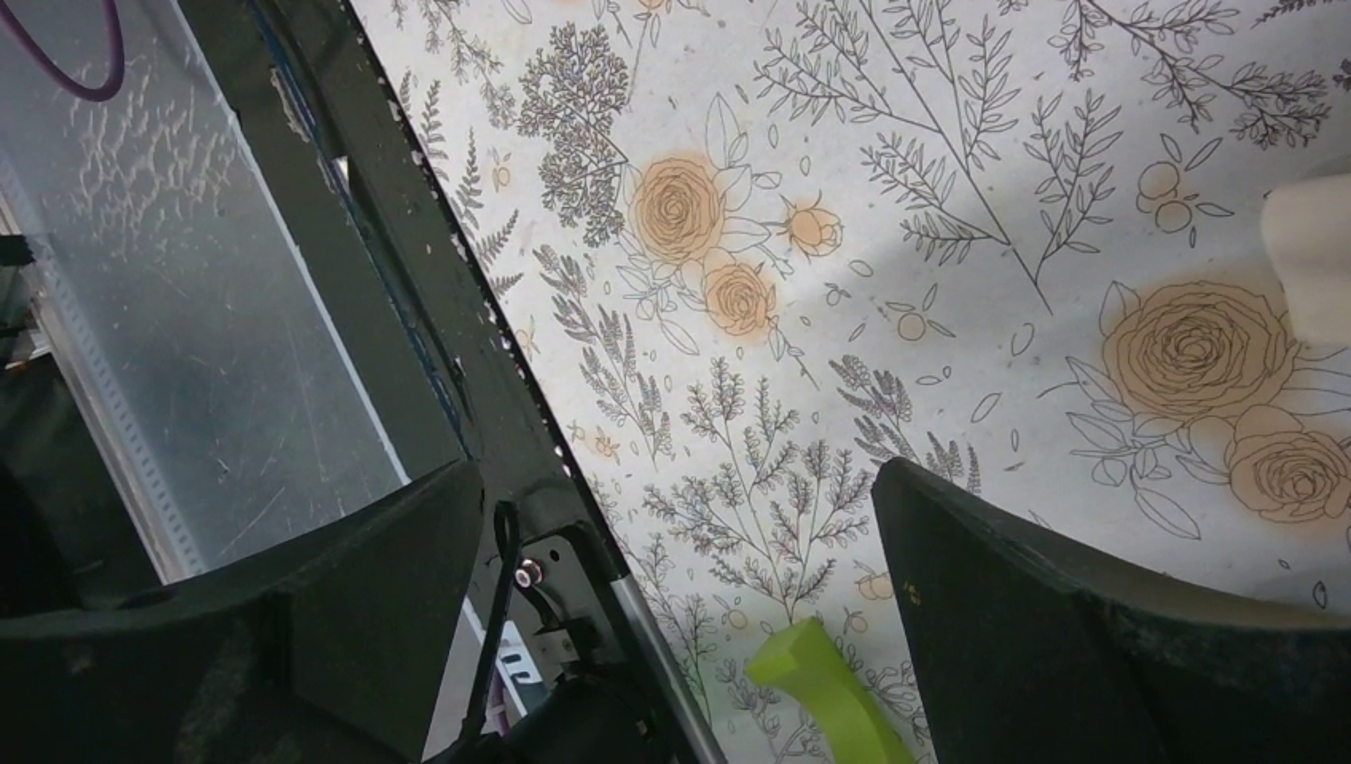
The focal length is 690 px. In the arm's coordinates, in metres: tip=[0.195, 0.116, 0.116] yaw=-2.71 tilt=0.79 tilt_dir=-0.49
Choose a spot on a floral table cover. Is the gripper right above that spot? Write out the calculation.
Floral table cover: at (861, 223)
Spot straight below the gripper: (852, 365)
Gap right in the image ≈ 0.001 m
Gap up in the image ≈ 0.048 m
Image right, in the arm's axes = (cos(yaw), sin(yaw)) = (cos(-2.71), sin(-2.71)) = (-0.908, -0.418)
Image up, in the arm's axes = (-sin(yaw), cos(yaw)) = (0.418, -0.908)
Move = gap right × image right + gap up × image up = 0.001 × (-0.908, -0.418) + 0.048 × (0.418, -0.908) = (0.019, -0.044) m
Target = tip + move = (0.195, 0.116) + (0.019, -0.044) = (0.214, 0.072) m
Length of the move = √(0.019² + (-0.044)²) = 0.048 m
Lined up (within 0.02 m)? 0.048 ≥ 0.02, so no
